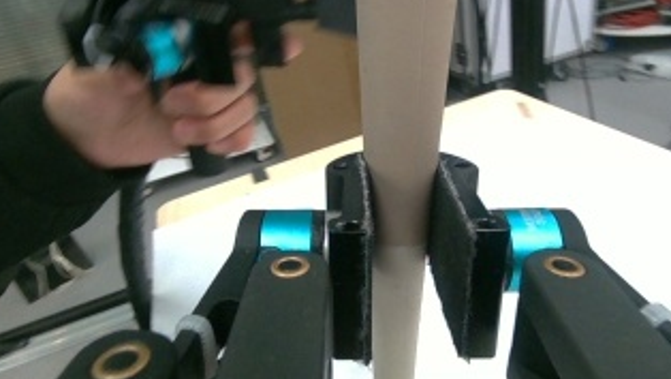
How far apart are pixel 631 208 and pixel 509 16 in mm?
1120

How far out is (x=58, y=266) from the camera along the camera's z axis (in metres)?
1.746

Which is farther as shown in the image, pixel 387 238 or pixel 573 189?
pixel 573 189

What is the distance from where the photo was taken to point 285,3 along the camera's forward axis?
0.217m

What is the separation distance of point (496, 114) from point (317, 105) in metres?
1.369

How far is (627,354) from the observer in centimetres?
5.2

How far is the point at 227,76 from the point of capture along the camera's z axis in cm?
20.9

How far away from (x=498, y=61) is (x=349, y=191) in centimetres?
153.1

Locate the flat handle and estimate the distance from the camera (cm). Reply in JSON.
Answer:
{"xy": [407, 80], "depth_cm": 8.2}

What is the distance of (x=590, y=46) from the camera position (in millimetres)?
2383

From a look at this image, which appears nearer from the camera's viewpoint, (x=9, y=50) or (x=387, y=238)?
(x=387, y=238)

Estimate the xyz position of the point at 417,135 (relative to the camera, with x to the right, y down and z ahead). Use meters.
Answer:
(0.016, -0.010, 0.089)

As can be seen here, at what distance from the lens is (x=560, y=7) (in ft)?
7.327

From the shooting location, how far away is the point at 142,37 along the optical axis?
18.8 cm

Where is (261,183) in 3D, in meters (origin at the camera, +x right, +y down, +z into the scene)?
(-0.100, -0.009, 0.640)

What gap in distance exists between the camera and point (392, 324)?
13.4 centimetres

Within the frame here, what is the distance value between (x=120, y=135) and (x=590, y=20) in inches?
104.84

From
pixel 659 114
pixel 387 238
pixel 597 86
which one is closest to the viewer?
pixel 387 238
